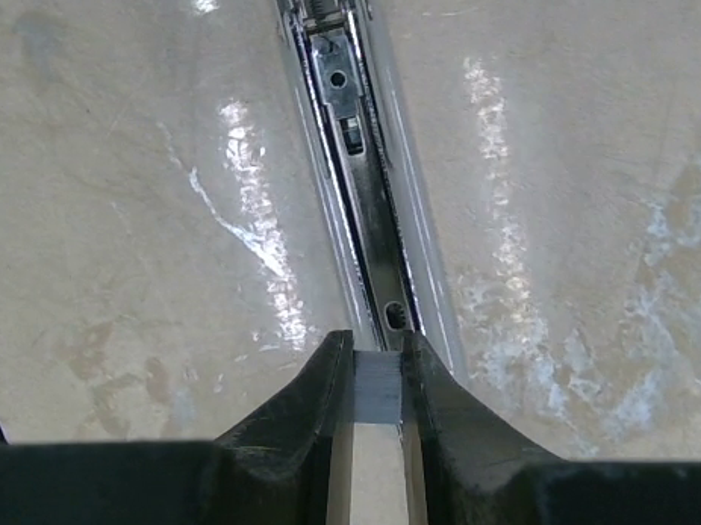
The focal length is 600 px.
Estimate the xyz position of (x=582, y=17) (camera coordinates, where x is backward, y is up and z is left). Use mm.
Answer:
(-177, 74, -70)

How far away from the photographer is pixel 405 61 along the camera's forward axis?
0.603ft

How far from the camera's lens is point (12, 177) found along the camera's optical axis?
203 millimetres

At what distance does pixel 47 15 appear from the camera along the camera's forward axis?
187 millimetres

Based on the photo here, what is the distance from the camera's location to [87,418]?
0.23 m

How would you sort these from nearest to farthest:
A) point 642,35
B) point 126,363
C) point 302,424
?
1. point 302,424
2. point 642,35
3. point 126,363

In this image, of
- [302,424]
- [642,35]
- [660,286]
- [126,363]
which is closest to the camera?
[302,424]

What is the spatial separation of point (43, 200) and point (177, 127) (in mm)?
54

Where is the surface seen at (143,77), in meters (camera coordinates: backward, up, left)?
(-0.190, 0.058, 0.065)

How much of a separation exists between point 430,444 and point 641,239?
0.15m

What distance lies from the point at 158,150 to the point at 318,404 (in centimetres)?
13.1

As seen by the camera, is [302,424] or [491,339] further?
[491,339]

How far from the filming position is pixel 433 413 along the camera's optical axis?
0.295ft

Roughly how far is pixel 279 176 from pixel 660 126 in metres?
0.12

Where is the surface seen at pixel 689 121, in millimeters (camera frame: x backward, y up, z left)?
(-184, 45, -108)

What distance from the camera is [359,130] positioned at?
0.17 m

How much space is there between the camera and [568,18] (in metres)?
0.18

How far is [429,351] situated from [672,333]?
12.8 centimetres

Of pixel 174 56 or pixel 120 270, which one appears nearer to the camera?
pixel 174 56

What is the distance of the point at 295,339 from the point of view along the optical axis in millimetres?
215

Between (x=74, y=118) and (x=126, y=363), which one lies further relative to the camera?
(x=126, y=363)

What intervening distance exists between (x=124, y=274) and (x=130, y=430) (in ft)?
0.21

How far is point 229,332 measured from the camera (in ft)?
0.71
